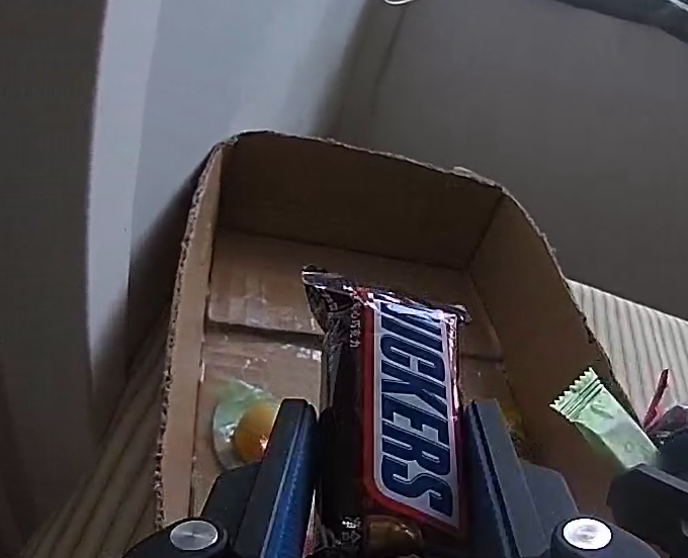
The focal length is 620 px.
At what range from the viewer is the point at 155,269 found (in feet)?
0.83

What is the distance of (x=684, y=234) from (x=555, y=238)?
190 millimetres

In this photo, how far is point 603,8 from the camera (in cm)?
65.2

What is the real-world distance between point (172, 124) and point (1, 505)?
238mm

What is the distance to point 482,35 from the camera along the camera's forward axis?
0.71 m

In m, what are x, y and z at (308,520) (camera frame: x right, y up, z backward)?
(-0.007, -0.041, -0.100)

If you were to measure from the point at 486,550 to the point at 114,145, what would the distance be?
140 millimetres

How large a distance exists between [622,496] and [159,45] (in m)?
0.18

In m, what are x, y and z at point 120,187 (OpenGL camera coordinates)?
(-0.068, 0.027, -0.180)

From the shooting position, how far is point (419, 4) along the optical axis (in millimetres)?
701

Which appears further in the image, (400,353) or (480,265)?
(480,265)

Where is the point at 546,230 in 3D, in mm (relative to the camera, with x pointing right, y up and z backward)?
(280, 66, -826)

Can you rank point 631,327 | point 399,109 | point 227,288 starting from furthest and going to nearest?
point 399,109 > point 631,327 > point 227,288

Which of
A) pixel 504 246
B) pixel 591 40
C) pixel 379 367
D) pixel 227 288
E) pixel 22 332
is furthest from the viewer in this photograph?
pixel 591 40

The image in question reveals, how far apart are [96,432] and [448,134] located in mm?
658

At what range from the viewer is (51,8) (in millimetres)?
126

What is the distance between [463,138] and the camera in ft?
2.57

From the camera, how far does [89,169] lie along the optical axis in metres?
0.15

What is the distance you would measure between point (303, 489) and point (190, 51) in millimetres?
165

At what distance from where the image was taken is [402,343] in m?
0.12

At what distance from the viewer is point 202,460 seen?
22.4 centimetres

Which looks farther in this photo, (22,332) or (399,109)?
(399,109)

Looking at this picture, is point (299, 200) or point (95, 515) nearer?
point (95, 515)
